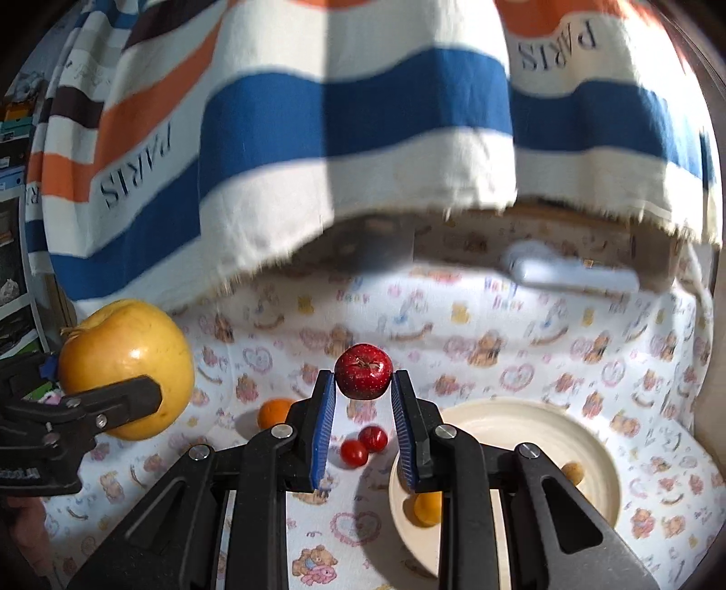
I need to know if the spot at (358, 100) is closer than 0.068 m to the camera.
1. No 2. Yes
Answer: 1.
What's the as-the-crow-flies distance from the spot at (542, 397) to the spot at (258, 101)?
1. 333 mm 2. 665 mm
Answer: 1.
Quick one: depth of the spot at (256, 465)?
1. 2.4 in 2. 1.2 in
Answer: 1.
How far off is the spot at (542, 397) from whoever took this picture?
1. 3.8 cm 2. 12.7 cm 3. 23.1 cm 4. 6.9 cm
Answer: 3.
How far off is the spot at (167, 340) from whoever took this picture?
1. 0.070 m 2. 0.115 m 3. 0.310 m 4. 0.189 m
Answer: 2.
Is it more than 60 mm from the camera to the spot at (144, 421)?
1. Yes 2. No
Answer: 1.
